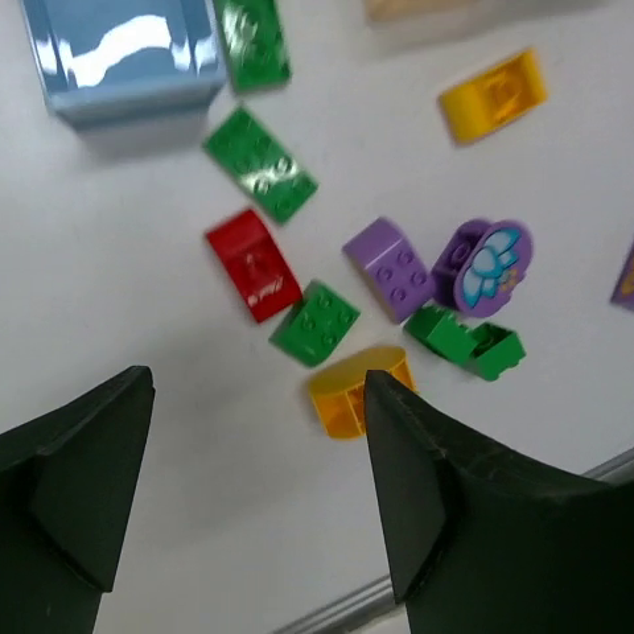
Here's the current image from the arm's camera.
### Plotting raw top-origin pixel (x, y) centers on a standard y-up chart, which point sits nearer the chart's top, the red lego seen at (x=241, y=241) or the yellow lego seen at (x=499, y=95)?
the red lego

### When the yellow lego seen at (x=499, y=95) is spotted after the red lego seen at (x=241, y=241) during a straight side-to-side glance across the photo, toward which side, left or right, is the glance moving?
right

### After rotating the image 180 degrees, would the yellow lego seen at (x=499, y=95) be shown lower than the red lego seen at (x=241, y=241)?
yes

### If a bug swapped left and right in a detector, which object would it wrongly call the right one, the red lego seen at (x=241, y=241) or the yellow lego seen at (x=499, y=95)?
the red lego

